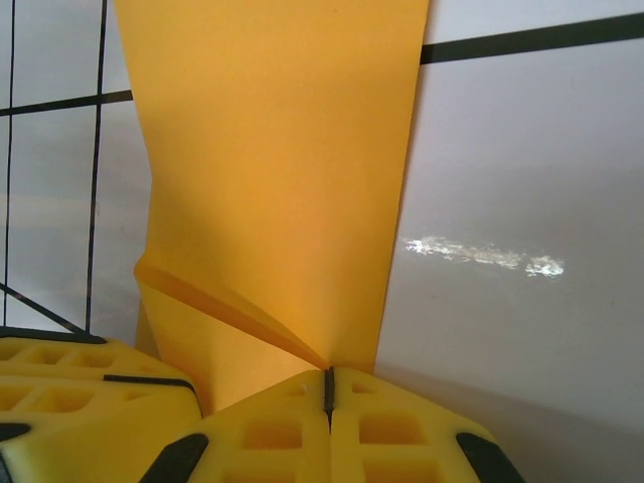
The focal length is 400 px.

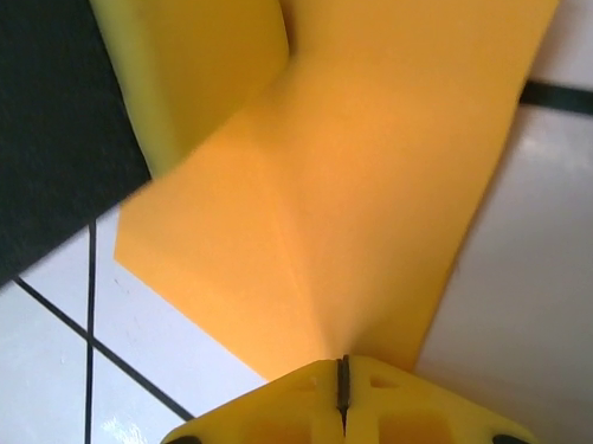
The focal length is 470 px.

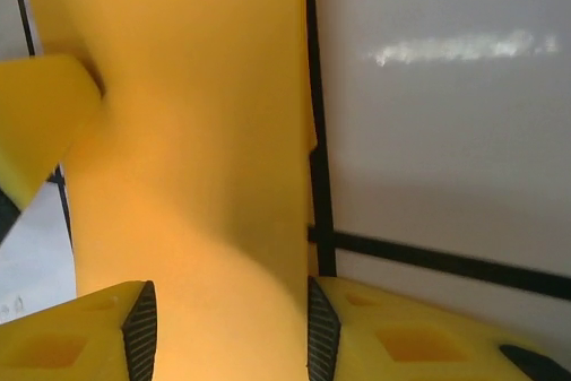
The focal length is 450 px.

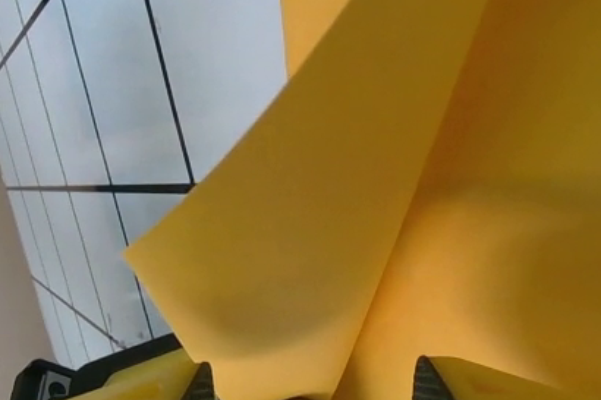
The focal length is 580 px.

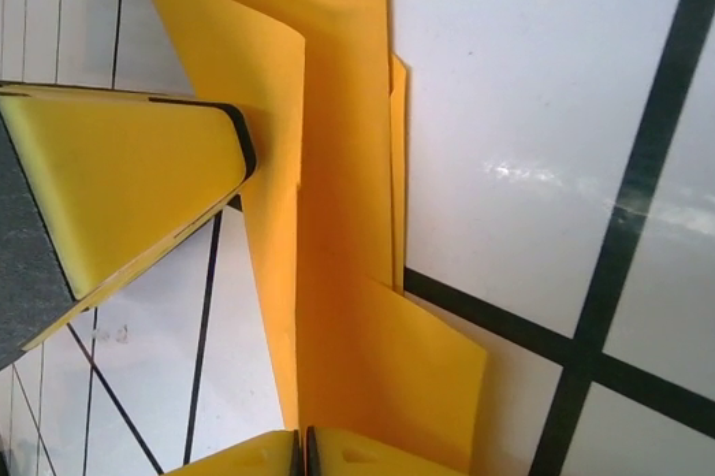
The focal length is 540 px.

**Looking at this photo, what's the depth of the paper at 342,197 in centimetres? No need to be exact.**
10 cm

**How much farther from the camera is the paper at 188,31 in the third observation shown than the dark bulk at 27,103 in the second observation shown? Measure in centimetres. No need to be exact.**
4 cm

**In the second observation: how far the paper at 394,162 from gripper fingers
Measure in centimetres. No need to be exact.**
5 cm

